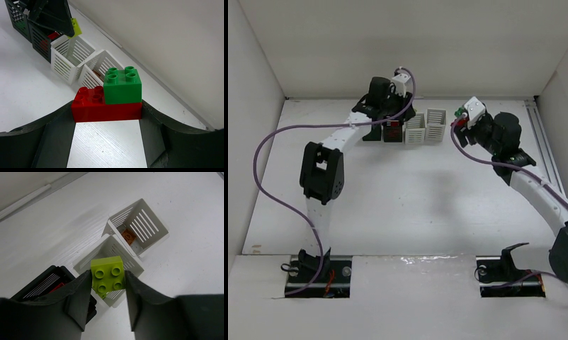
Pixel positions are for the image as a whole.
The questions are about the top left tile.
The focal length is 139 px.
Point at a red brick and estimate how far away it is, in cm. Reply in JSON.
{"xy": [105, 108], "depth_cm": 12.4}
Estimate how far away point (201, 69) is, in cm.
44.4
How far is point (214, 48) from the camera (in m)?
0.383
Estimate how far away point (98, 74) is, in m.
0.434
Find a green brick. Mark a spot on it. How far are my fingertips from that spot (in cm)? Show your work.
Where the fingertips would meet: pixel (107, 102), depth ≈ 14.9 cm
Green brick: pixel (123, 85), depth ≈ 11.3 cm
Forward = object depth - fingertip depth = 11.3 - 14.9 = -3.6 cm
Right of the fingertips ≈ 1.4 cm
Down from the fingertips ≈ -1.8 cm
Total distance = √(forward² + right² + down²) = √((-3.6)² + 1.4² + (-1.8)²) = 4.3 cm
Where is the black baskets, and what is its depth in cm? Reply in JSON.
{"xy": [36, 42], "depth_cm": 36.4}
